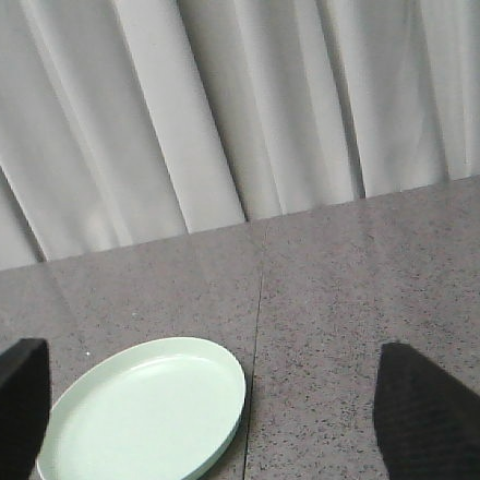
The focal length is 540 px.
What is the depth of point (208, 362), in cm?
51.4
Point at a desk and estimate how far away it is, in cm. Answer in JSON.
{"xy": [436, 252], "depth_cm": 58.6}
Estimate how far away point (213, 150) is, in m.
0.744
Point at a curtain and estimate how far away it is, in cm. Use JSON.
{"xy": [196, 119], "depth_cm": 72.6}
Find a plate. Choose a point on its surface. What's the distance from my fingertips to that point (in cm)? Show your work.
Where the fingertips would meet: pixel (218, 378), depth ≈ 12.0 cm
Plate: pixel (141, 424), depth ≈ 47.2 cm
Ahead = object depth − fingertip depth = 47.2 − 12.0 = 35.2 cm
Right of the fingertips ≈ -6.7 cm
Down from the fingertips ≈ 12.8 cm
Total distance = √(ahead² + right² + down²) = √(35.2² + (-6.7)² + 12.8²) = 38.0 cm
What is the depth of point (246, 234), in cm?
76.0
